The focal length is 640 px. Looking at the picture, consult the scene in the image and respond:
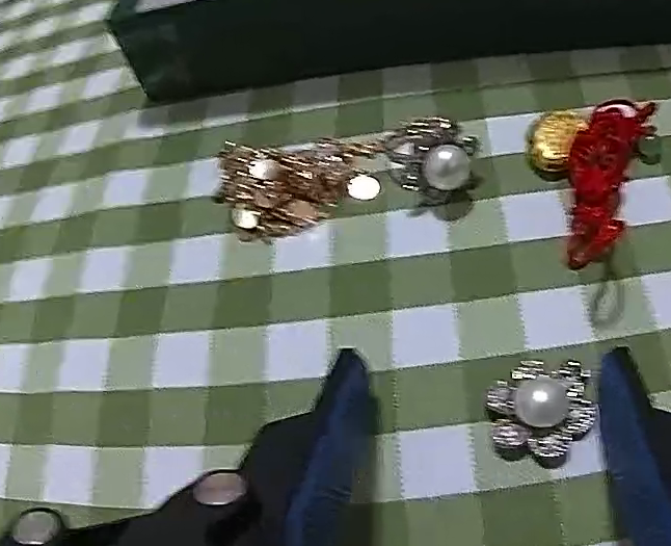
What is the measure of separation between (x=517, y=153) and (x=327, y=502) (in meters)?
0.11

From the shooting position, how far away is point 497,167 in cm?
16.2

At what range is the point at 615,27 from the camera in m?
0.17

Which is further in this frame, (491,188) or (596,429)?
(491,188)

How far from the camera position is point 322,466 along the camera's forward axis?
0.304 ft

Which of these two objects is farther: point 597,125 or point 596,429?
point 597,125

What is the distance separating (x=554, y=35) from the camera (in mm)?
178

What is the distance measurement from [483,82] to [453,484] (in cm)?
11.8

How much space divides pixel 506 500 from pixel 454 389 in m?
0.03

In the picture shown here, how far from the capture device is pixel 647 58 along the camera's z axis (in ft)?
0.57

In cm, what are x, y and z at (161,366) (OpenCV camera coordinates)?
(-4.3, 2.3, 15.2)

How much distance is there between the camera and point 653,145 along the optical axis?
0.15 metres

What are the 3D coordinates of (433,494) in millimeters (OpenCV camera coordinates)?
(18, 44, 121)

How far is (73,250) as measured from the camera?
18.1 cm

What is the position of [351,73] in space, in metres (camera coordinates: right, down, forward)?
(0.004, -0.063, 0.197)

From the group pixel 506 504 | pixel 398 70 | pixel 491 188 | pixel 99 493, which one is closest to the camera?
pixel 506 504

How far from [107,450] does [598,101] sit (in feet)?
0.53

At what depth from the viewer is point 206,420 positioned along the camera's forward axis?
0.464 ft

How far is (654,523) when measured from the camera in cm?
7.6

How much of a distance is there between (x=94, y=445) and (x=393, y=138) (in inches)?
4.46

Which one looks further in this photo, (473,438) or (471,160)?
(471,160)

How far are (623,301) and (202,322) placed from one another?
100mm

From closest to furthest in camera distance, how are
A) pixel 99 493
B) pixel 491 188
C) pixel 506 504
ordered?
pixel 506 504 → pixel 99 493 → pixel 491 188
